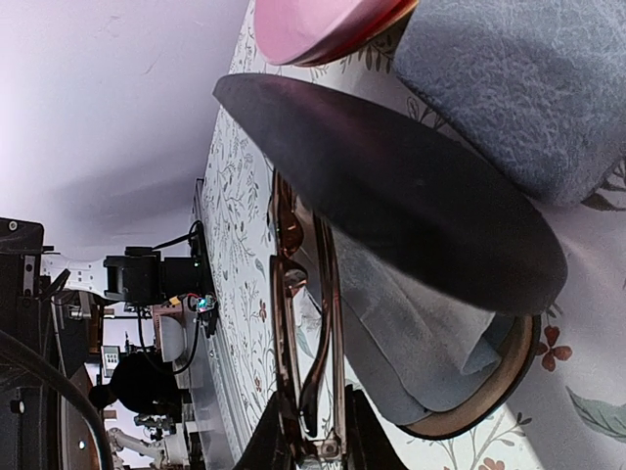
* **the surface at x=181, y=281 distance from viewpoint:** 19in
* **the surface at x=363, y=95 distance from viewpoint:** 6in
* **the surface at x=209, y=355 distance from viewpoint:** 19in
* **the surface at x=527, y=39 distance from viewpoint:** 2in
* **the surface at x=182, y=182 distance from viewpoint:** 26in
* **the surface at x=225, y=244 distance from viewpoint:** 16in
* **the surface at x=87, y=40 distance from lens:** 15in
